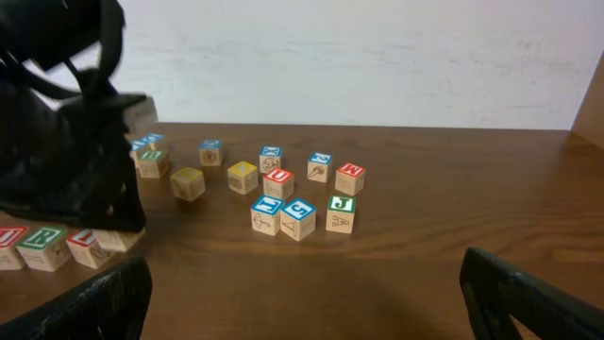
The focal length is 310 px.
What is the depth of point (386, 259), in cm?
32.4
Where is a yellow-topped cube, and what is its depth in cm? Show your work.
Location: (242, 173)
Edges: (242, 161), (242, 194)
Span in pixels = 194 - 161 = 33 px
Actual span ~ 4.4 cm
Depth = focal length * actual span / span in pixels = 310 * 4.4 / 33 = 41.3 cm
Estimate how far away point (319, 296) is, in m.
0.28
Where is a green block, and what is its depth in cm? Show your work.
Location: (343, 204)
Edges: (329, 202), (355, 205)
Span in pixels = sqrt((355 - 329)**2 + (205 - 202)**2) = 26 px
Actual span ~ 3.0 cm
Depth = focal length * actual span / span in pixels = 310 * 3.0 / 26 = 35.8 cm
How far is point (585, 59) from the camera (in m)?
0.57
